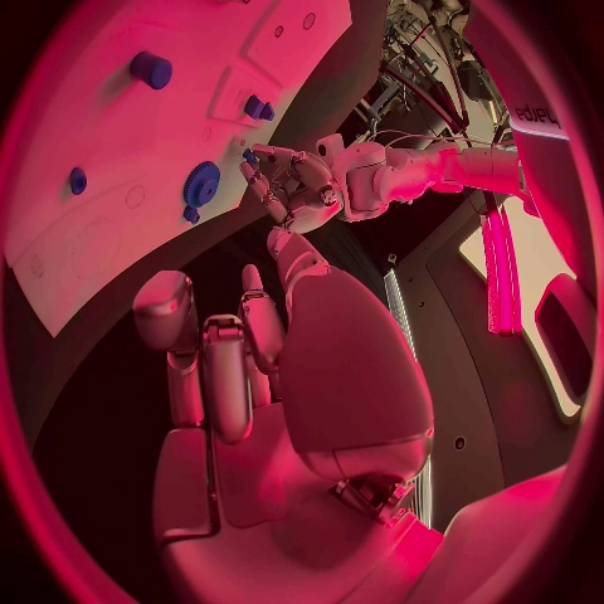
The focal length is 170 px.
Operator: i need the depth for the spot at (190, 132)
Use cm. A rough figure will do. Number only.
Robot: 13
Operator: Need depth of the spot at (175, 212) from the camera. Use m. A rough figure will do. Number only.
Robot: 0.19
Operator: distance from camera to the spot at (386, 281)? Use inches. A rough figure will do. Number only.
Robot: 119
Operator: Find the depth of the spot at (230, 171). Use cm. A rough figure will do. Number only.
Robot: 25
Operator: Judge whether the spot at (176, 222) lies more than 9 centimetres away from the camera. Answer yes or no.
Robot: yes
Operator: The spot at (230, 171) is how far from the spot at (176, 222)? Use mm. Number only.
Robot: 116
